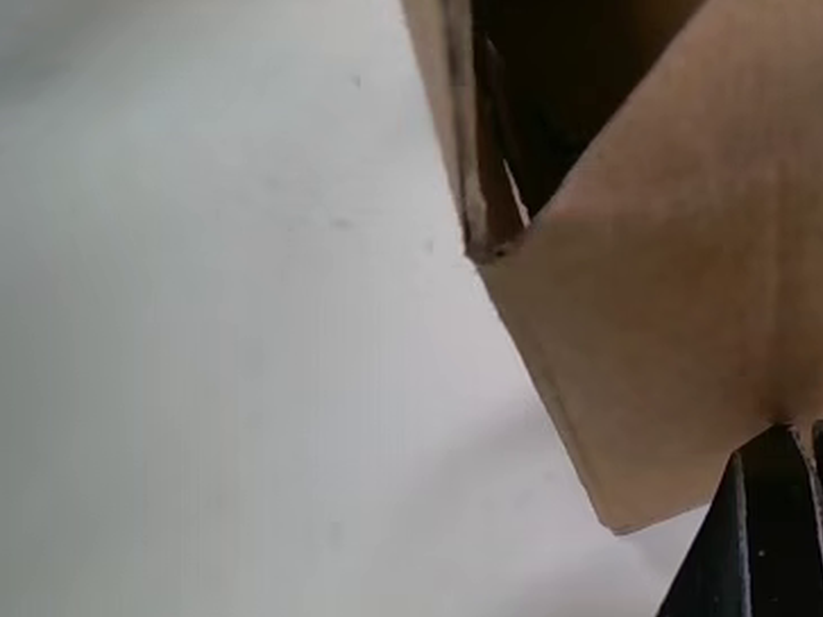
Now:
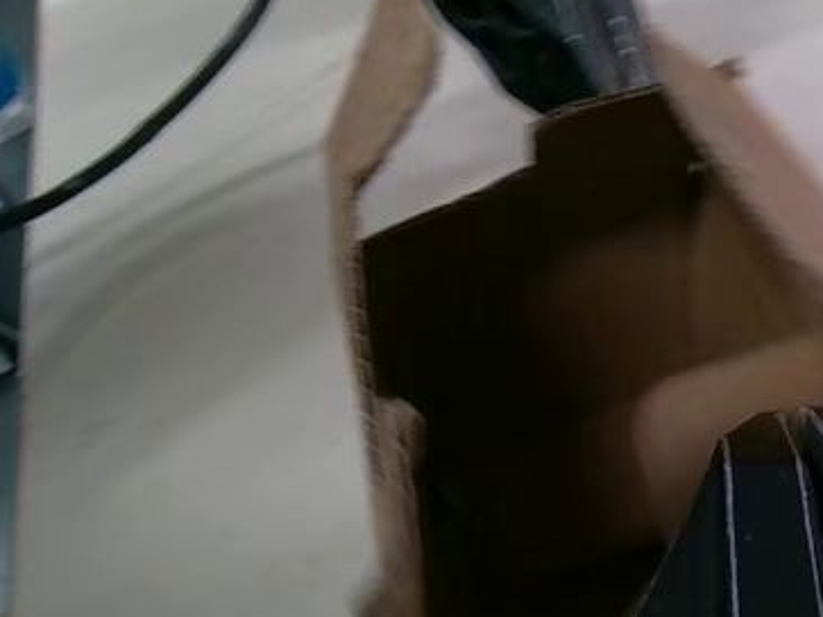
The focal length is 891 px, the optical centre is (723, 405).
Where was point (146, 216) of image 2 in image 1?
out of view
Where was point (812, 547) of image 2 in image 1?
on the gripper
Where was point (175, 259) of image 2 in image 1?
out of view
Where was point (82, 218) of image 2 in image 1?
out of view
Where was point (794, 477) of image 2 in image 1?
on the gripper
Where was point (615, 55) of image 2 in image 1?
out of view
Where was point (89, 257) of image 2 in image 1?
out of view
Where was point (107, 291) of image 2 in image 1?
out of view
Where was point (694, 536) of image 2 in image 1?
on the gripper
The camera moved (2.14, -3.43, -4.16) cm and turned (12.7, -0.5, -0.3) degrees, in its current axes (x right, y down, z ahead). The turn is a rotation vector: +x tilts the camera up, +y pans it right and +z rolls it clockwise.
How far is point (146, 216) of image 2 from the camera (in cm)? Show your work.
Same point in image 1: out of view, so can't triangulate
Depth ≈ 24.6 cm
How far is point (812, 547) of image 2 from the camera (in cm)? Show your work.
Same point in image 1: it moves with the camera, so can't triangulate
Depth ≈ 6.8 cm
